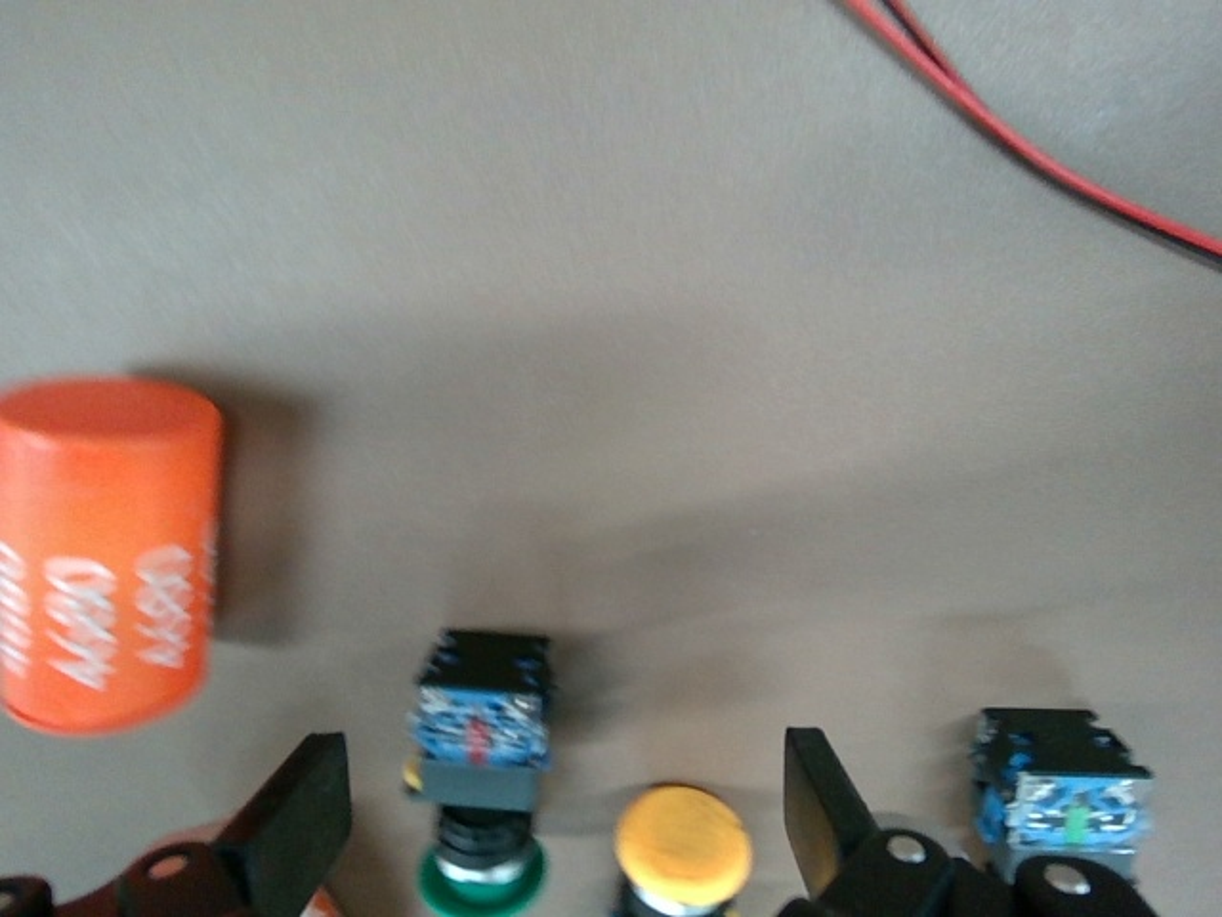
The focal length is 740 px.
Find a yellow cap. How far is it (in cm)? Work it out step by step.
Location: (680, 841)
Opposite edges: (620, 818), (749, 872)
Apparent span = √((749 − 620)² + (872 − 818)²) = 140 px
Real span ≈ 3.9 cm
Depth = focal length × real span / apparent span = 740 × 3.9 / 140 = 20.6 cm
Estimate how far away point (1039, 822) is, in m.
0.198
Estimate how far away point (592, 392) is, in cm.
19.2
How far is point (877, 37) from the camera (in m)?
0.162
